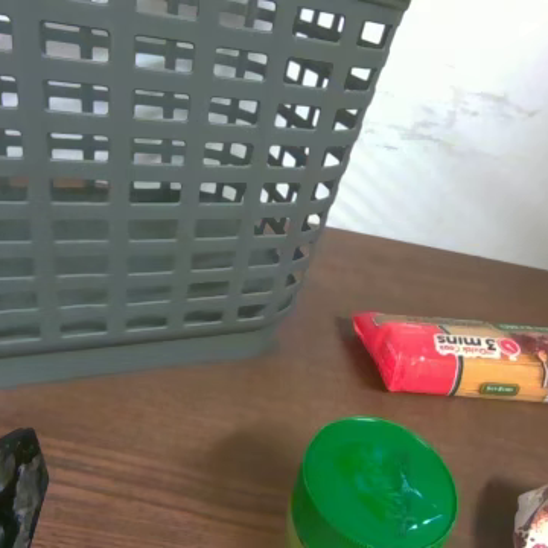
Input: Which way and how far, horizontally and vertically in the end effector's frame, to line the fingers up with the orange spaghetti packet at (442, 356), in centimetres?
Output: Move 10.1 cm right and 14.0 cm down.
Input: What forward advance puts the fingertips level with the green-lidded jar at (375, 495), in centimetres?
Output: Close to 6.7 cm.
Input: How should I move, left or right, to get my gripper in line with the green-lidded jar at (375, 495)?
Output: The answer is right.
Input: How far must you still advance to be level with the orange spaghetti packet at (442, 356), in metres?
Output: Estimated 0.240 m.
